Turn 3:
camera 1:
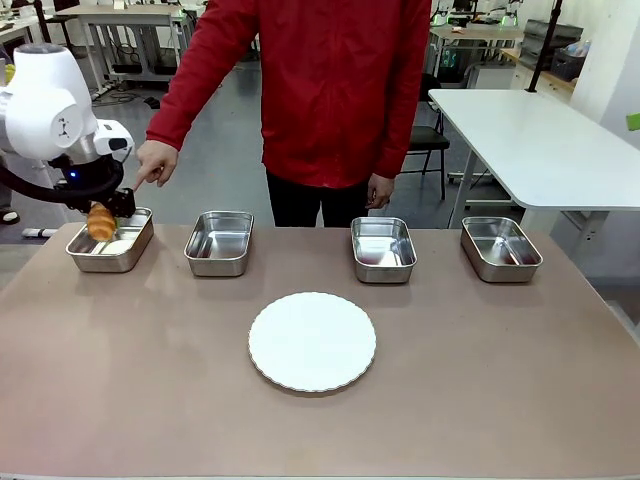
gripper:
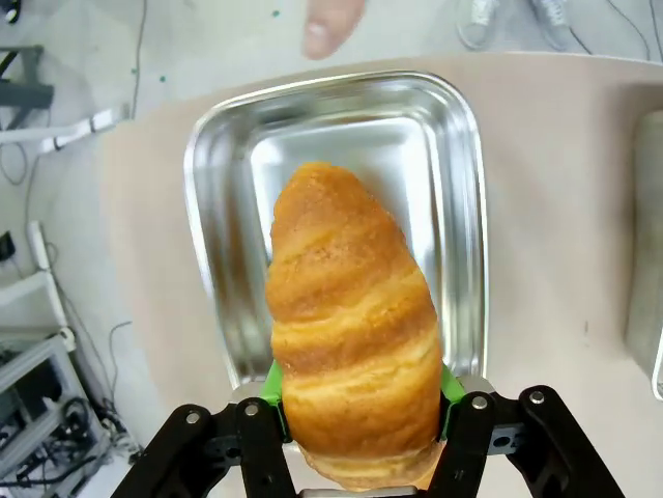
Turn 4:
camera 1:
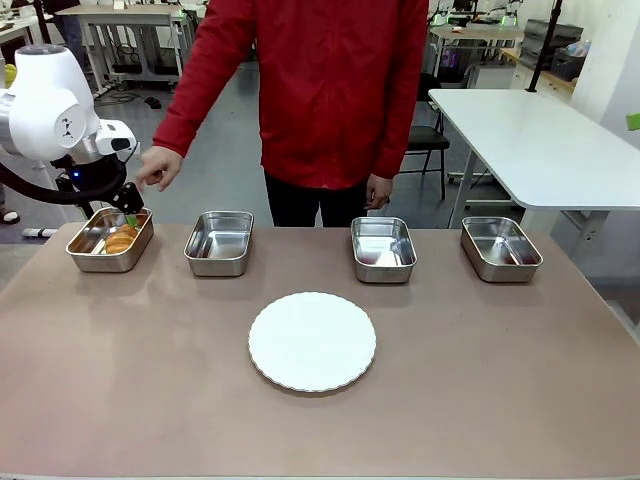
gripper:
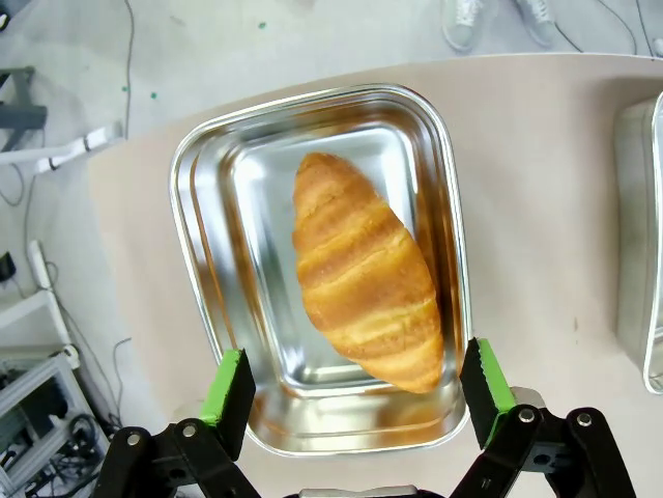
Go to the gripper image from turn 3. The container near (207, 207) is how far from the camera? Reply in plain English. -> Its depth is about 170 millimeters.
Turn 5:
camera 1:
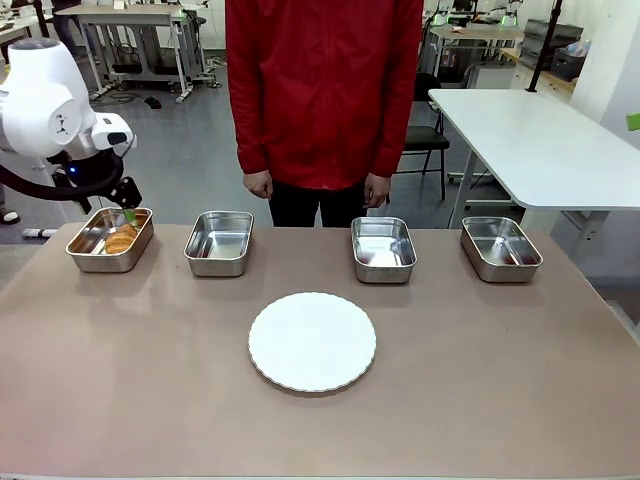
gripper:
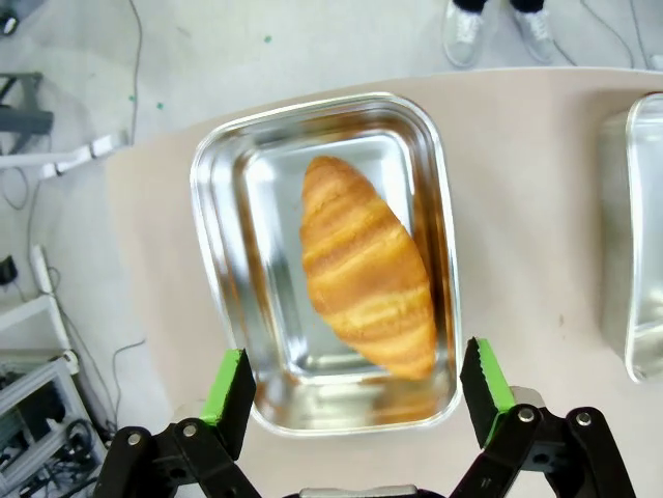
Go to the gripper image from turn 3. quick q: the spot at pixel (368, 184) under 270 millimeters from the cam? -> yes
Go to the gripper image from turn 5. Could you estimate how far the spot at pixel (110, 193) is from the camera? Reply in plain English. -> Roughly 253 millimeters.
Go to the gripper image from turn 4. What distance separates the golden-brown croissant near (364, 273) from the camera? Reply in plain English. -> Looks like 174 millimeters.
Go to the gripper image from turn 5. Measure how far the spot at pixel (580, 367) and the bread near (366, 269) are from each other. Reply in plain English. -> They're about 196 millimeters apart.
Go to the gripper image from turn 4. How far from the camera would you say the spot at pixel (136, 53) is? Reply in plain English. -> Looks like 1076 millimeters.
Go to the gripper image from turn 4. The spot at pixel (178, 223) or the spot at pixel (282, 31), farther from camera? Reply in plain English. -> The spot at pixel (282, 31).
